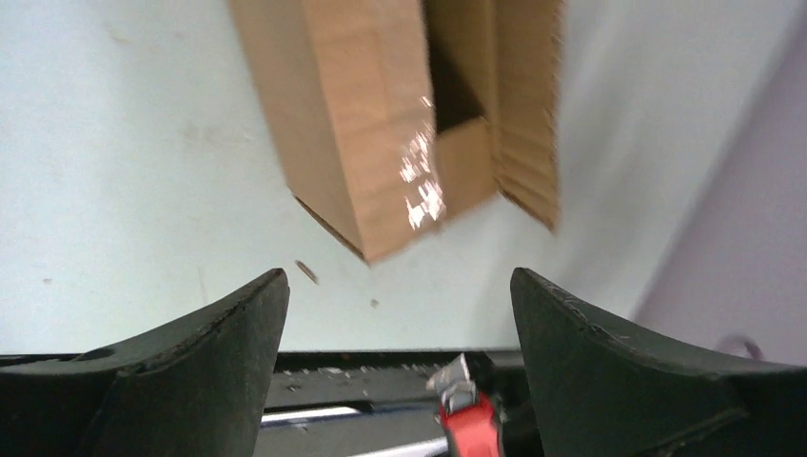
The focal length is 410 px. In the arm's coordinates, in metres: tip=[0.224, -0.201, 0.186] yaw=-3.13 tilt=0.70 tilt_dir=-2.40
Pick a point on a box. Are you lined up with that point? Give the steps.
Box: at (407, 85)
Going straight down, the gripper lands at: (267, 163)
Gap right in the picture ~ 0.037 m
Gap up in the picture ~ 0.060 m
Picture right, in the arm's axes = (cos(yaw), sin(yaw)) = (cos(-3.13), sin(-3.13)) = (-1.000, -0.012)
Picture up, in the arm's axes = (-sin(yaw), cos(yaw)) = (0.012, -1.000)
Move = gap right * picture right + gap up * picture up = 0.037 * (-1.000, -0.012) + 0.060 * (0.012, -1.000) = (-0.036, -0.060) m
New position = tip + move = (0.224, -0.201) + (-0.036, -0.060) = (0.188, -0.261) m
Distance to move = sqrt((-0.036)**2 + (-0.060)**2) = 0.070 m
Lined up (within 0.02 m)? 0.070 >= 0.02, so no
